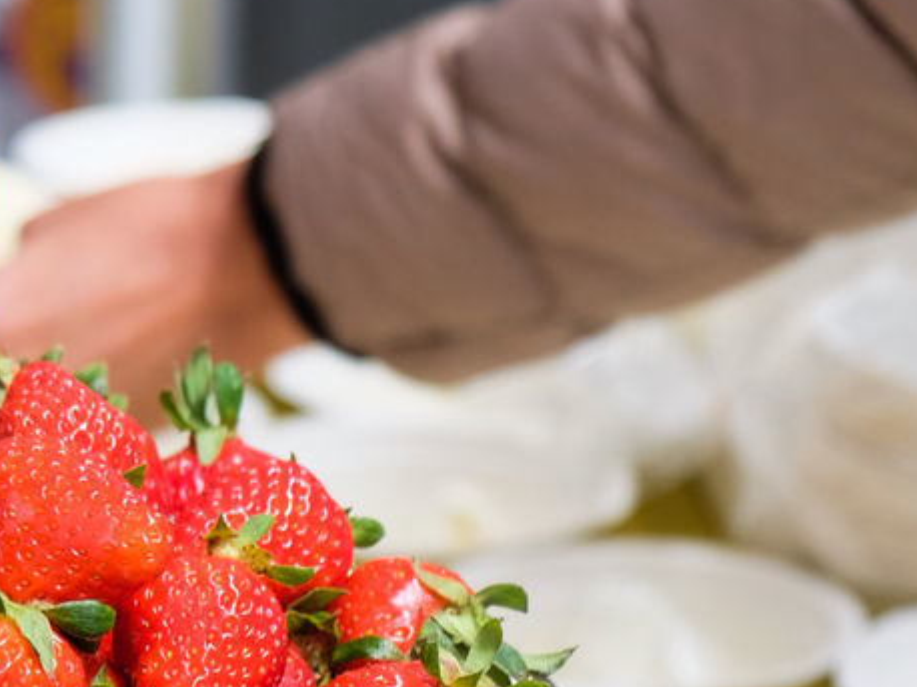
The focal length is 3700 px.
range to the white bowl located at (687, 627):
111.5 cm
